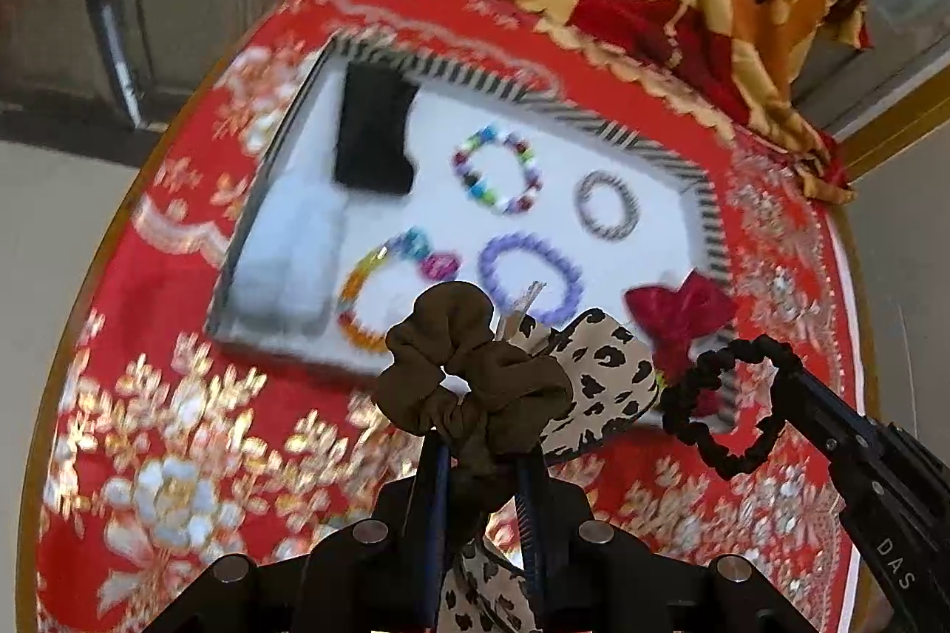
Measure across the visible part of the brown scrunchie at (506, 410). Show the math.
True span ≈ 4.8 cm
Edge pixels: (396, 325), (528, 450)
Span in pixels = sqrt((528 - 396)^2 + (450 - 325)^2) = 182 px
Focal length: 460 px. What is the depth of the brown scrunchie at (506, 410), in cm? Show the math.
Distance = focal length * true span / span in pixels = 460 * 4.8 / 182 = 12.1 cm
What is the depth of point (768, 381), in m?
0.363
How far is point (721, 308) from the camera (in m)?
0.301
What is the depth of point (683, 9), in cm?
42.4
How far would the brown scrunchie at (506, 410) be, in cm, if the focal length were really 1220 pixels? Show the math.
Distance = focal length * true span / span in pixels = 1220 * 4.8 / 182 = 32.2 cm
